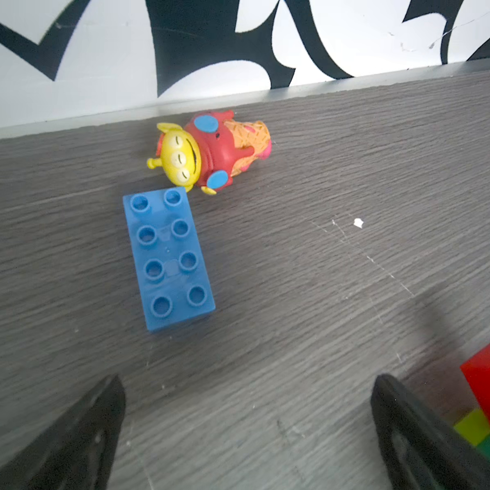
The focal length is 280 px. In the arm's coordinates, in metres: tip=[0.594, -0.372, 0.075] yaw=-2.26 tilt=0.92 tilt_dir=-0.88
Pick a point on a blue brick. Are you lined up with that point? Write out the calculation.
Blue brick: at (174, 284)
Where the gripper would land if lowered vertically: (218, 385)
Offset right in the image ≈ -0.026 m
Offset up in the image ≈ 0.039 m
Image right, in the arm's axes = (cos(yaw), sin(yaw)) = (cos(-2.26), sin(-2.26)) = (-0.636, -0.772)
Image up, in the arm's axes = (-sin(yaw), cos(yaw)) = (0.772, -0.636)
Move = offset right × image right + offset up × image up = -0.026 × (-0.636, -0.772) + 0.039 × (0.772, -0.636) = (0.047, -0.005) m
Goal = tip + move = (0.594, -0.372) + (0.047, -0.005) = (0.641, -0.377) m
Length of the move = √(0.047² + (-0.005)²) = 0.047 m
Lined up (within 0.02 m)? 0.047 ≥ 0.02, so no
